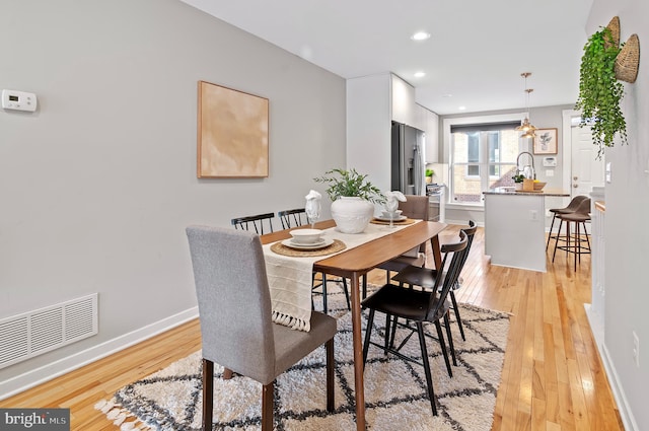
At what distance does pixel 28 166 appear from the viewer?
1922 mm

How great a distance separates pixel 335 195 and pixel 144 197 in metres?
1.34

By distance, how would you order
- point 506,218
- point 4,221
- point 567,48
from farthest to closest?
point 506,218, point 567,48, point 4,221

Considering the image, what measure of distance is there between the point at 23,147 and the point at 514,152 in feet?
25.2

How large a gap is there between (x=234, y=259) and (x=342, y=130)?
3693mm

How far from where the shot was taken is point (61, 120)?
2.04 m

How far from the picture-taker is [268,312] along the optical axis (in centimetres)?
128

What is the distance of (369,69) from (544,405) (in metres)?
3.79

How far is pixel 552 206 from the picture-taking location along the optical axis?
6762 mm

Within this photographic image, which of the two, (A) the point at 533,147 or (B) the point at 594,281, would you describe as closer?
(B) the point at 594,281

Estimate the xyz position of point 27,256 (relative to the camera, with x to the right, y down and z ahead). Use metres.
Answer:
(-1.63, 0.22, 1.94)

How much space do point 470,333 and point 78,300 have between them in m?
2.60

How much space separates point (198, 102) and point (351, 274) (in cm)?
206

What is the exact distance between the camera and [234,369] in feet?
4.60

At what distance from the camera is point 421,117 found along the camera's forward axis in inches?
259

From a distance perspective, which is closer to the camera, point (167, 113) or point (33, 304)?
point (33, 304)

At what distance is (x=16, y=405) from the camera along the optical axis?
181 centimetres

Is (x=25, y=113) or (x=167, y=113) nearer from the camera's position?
(x=25, y=113)

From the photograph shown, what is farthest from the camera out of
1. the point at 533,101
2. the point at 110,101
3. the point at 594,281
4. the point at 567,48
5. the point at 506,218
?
the point at 533,101

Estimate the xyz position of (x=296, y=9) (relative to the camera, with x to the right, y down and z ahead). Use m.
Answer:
(-0.22, -1.65, 2.83)

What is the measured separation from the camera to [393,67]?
427 centimetres

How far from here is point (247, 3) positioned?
8.93 feet

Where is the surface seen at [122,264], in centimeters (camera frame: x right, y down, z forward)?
(-136, 33, 238)
